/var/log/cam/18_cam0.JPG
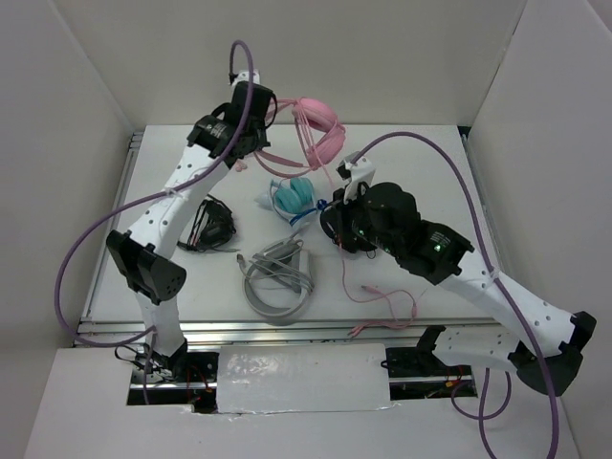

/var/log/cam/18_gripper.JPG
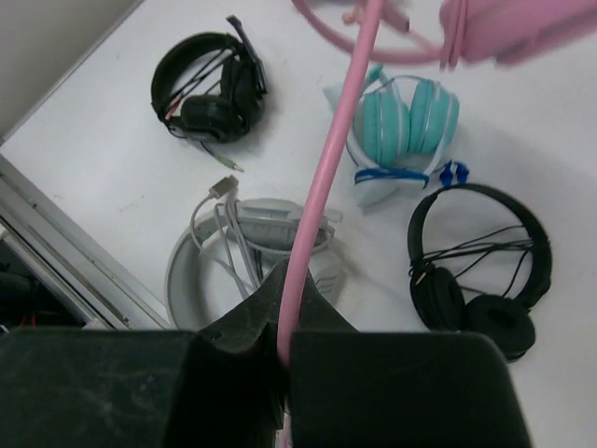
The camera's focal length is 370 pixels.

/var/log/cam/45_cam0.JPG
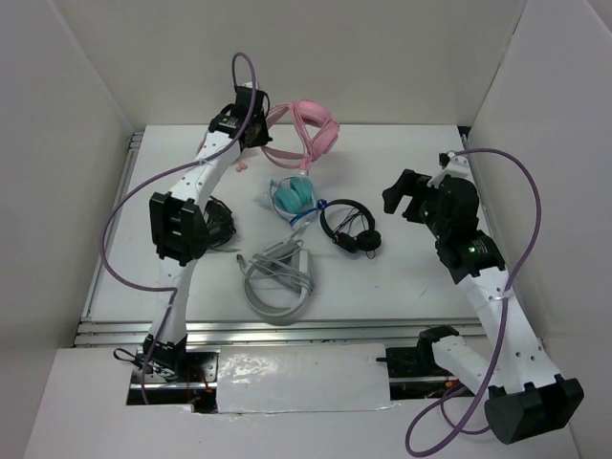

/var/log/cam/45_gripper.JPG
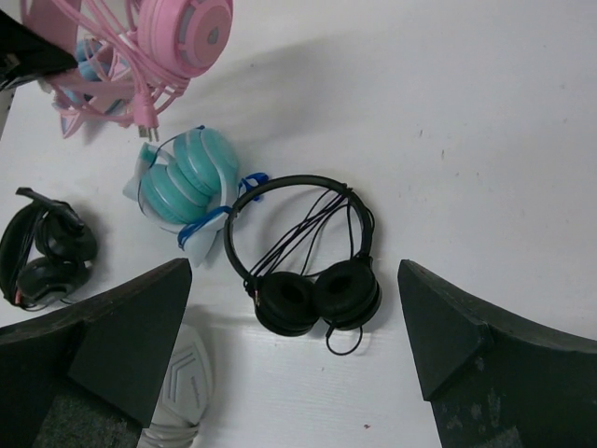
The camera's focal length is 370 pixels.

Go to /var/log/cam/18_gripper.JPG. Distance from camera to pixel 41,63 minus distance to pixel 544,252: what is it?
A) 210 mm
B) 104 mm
A
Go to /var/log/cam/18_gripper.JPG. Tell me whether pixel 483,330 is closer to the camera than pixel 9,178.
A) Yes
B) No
A
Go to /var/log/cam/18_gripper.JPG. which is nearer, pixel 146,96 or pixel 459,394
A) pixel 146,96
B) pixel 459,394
B
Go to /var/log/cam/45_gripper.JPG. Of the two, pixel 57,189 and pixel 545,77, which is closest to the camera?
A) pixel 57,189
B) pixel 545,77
B
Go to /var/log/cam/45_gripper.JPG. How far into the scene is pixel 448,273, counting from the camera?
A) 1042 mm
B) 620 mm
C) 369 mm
C
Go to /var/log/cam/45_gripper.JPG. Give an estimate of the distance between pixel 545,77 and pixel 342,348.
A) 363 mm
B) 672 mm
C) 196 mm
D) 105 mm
A
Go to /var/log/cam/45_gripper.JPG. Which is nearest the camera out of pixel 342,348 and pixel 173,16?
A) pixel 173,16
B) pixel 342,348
A
